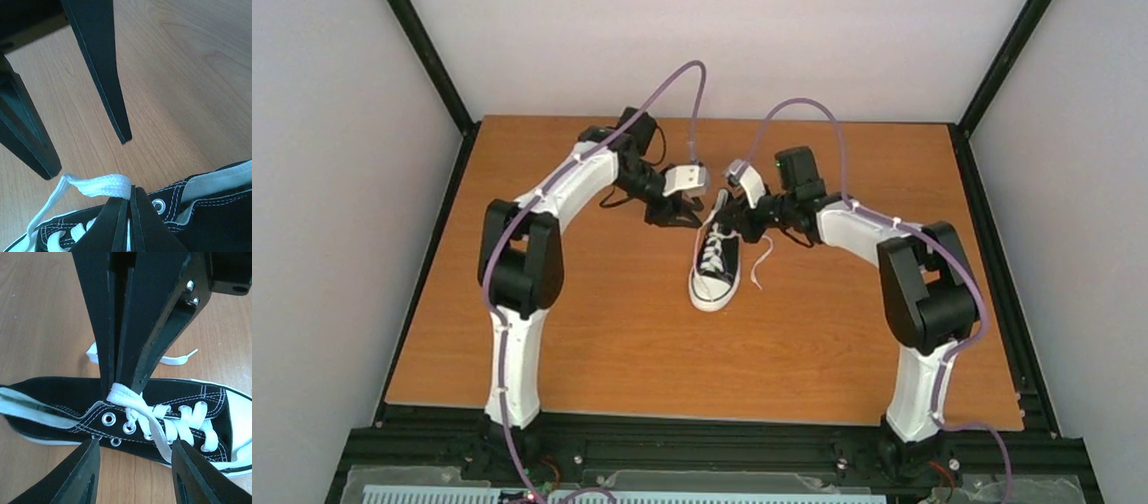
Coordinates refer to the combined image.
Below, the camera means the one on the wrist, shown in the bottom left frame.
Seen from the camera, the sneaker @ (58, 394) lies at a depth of 0.187 metres.
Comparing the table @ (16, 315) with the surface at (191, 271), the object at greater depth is the table @ (16, 315).
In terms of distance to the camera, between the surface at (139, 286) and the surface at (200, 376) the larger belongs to the surface at (200, 376).
